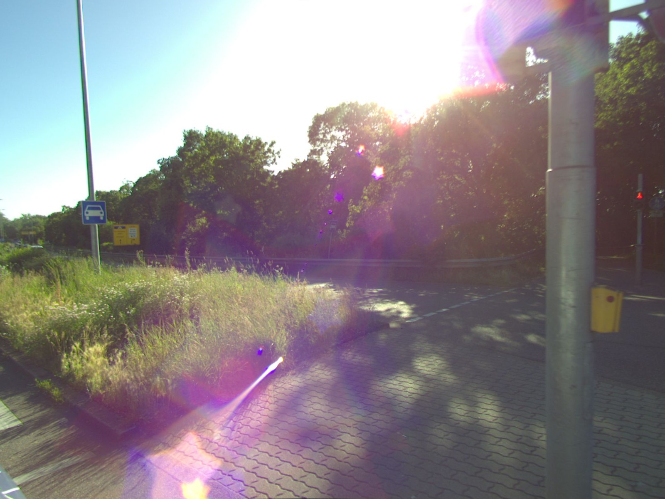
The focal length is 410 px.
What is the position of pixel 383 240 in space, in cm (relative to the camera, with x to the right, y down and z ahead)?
(224, -41, 1859)

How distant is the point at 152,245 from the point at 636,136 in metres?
38.7

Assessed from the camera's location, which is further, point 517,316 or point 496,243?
point 496,243

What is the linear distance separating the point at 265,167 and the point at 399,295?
21.8 metres

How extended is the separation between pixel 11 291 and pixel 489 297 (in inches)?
455

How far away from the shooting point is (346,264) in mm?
19326

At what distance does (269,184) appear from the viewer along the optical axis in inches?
1151

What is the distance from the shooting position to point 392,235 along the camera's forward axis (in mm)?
19038

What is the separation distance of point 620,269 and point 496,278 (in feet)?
21.1

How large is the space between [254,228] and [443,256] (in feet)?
51.8

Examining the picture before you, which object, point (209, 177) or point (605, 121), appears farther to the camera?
point (209, 177)

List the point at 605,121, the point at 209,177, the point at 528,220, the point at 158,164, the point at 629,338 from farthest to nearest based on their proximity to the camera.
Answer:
the point at 158,164 > the point at 209,177 > the point at 528,220 > the point at 629,338 > the point at 605,121

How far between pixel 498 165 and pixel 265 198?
14274 mm

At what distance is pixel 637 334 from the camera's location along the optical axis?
20.3ft

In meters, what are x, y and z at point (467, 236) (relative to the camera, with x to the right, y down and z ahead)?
(5.58, -0.52, 17.60)

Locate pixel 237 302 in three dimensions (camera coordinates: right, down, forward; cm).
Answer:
(-163, 88, 697)

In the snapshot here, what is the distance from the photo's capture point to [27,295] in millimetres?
8611

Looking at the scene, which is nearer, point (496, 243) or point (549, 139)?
point (549, 139)

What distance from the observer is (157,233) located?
42.1m

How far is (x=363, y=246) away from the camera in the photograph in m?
19.0

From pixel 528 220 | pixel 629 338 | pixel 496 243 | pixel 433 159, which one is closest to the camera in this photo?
pixel 629 338

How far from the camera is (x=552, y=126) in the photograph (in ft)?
6.57

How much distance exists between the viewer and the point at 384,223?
757 inches
